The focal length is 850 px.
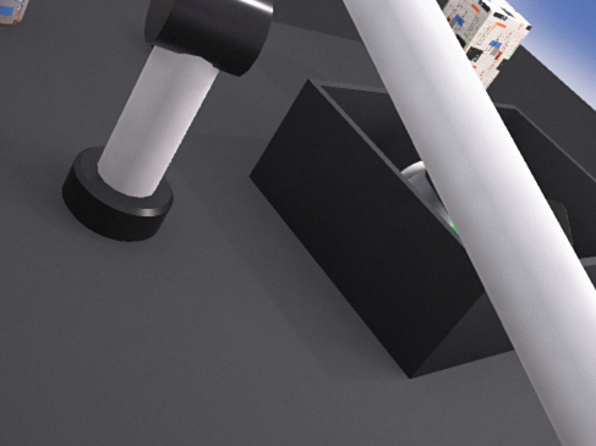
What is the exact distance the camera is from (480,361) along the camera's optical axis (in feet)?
2.62

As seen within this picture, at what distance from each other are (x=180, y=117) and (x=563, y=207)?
21.19 inches

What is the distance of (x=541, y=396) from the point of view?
0.42 metres

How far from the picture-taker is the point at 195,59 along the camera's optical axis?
59.2 centimetres

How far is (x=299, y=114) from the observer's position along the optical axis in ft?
2.61

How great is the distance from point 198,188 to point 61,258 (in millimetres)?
193

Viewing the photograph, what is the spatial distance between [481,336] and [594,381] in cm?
35.2

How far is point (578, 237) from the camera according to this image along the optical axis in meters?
1.00

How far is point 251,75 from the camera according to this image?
103.9 centimetres

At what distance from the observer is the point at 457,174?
453 mm

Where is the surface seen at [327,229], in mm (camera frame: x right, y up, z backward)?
(27, -6, -776)

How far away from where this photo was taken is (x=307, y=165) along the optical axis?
2.592 ft

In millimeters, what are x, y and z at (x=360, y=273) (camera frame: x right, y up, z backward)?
(55, -44, -752)

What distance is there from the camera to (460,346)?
0.74 m

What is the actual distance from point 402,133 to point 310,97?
185mm

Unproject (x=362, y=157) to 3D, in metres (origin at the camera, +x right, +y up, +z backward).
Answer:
(0.057, 0.058, -0.745)
